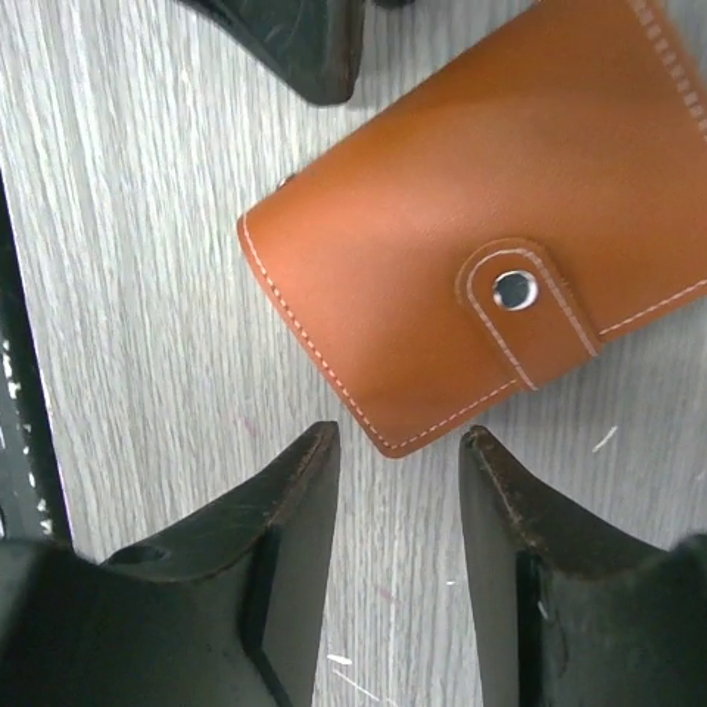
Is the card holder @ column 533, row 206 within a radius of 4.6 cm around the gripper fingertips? no
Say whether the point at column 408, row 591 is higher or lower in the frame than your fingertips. lower
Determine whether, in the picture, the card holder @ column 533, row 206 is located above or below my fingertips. above
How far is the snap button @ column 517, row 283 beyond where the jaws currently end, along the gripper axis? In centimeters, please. 1.9 cm
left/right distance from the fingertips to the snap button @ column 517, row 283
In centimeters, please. 2.7 cm right
